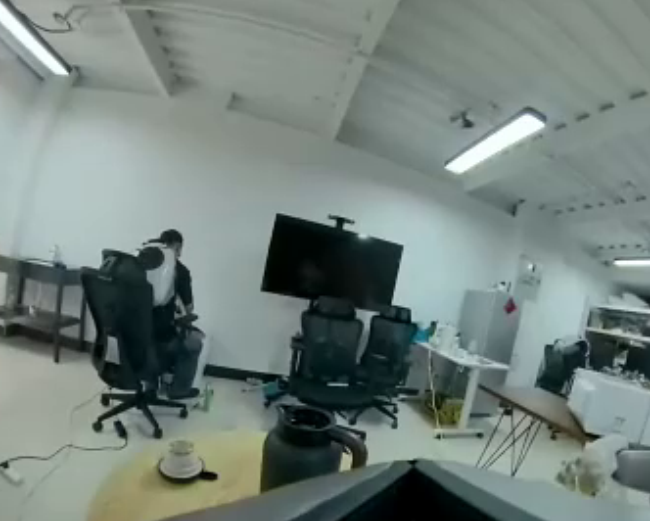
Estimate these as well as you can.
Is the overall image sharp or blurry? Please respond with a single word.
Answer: Blurry
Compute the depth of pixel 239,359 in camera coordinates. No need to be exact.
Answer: Estimated at 301 cm.
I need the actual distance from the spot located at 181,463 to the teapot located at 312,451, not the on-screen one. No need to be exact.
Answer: Estimated: 28 cm.
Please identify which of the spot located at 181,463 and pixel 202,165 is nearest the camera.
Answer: The spot located at 181,463, by the look of it.
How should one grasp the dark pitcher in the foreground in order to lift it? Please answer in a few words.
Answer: By its handle, keeping it upright.
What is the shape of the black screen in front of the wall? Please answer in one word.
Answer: Rectangular
